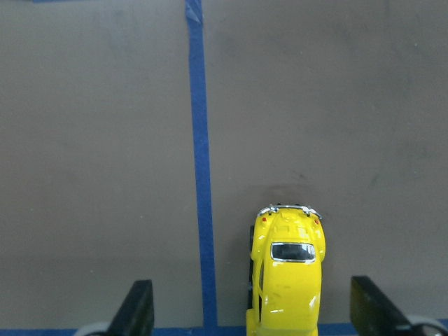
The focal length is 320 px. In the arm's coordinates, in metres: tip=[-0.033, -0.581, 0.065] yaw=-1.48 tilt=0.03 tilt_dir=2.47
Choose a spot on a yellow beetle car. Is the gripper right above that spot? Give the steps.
Yellow beetle car: pixel (287, 232)
Spot straight below the gripper: (245, 240)
Error right in the picture ≈ 0.024 m
Error up in the picture ≈ 0.015 m
Picture right, in the arm's axes = (cos(yaw), sin(yaw)) = (cos(-1.48), sin(-1.48)) = (0.091, -0.996)
Picture up, in the arm's axes = (-sin(yaw), cos(yaw)) = (0.996, 0.091)
Move = error right × picture right + error up × picture up = 0.024 × (0.091, -0.996) + 0.015 × (0.996, 0.091) = (0.017, -0.023) m
New position = tip + move = (-0.033, -0.581) + (0.017, -0.023) = (-0.016, -0.604) m
Length of the move = √(0.017² + (-0.023)²) = 0.029 m
Lined up (within 0.02 m)? 0.029 ≥ 0.02, so no
